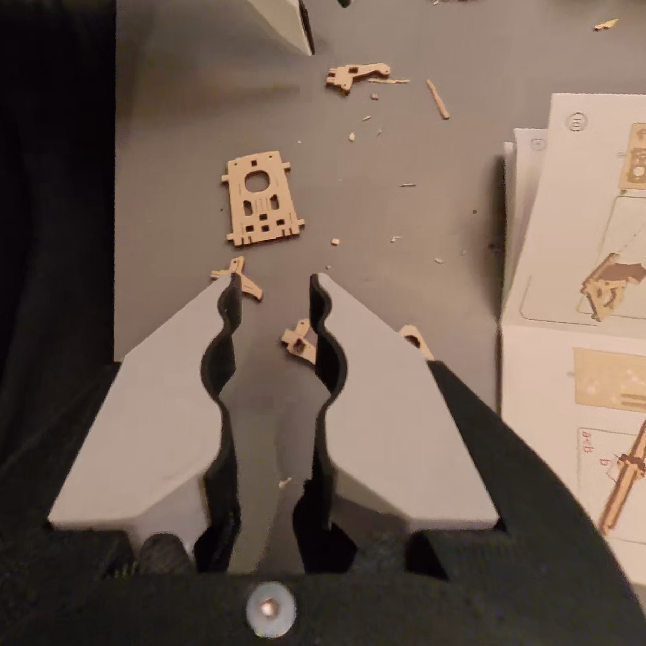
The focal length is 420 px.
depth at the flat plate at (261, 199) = 0.201 m
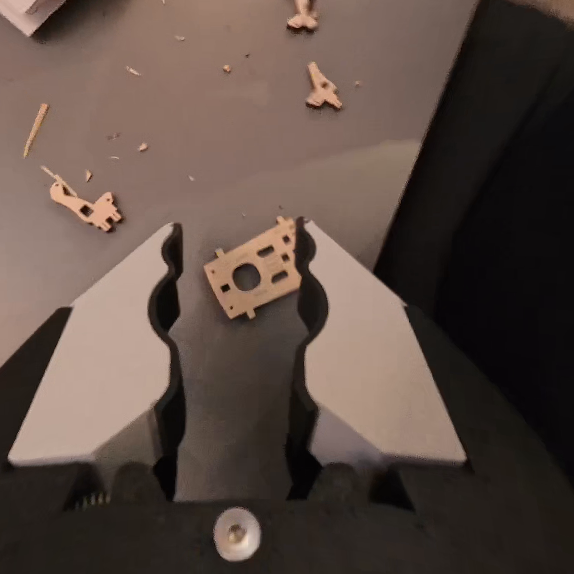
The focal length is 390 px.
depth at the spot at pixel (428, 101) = 0.212 m
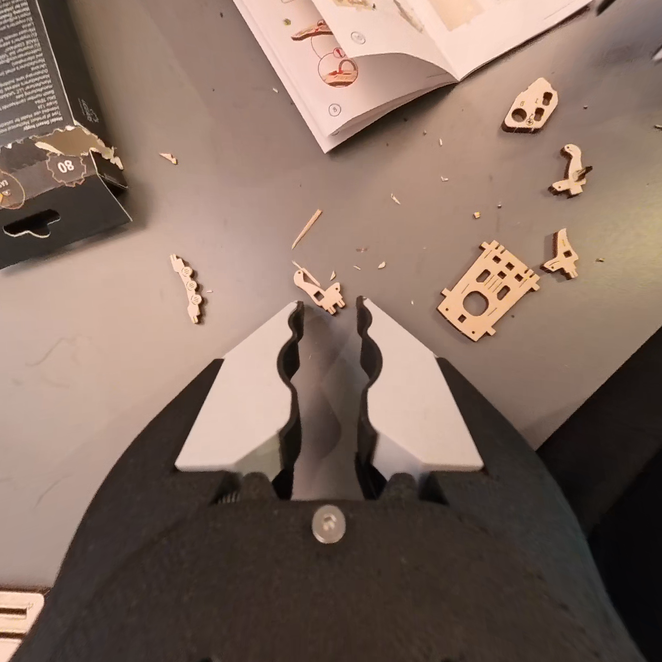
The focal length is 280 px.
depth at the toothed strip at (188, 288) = 0.155 m
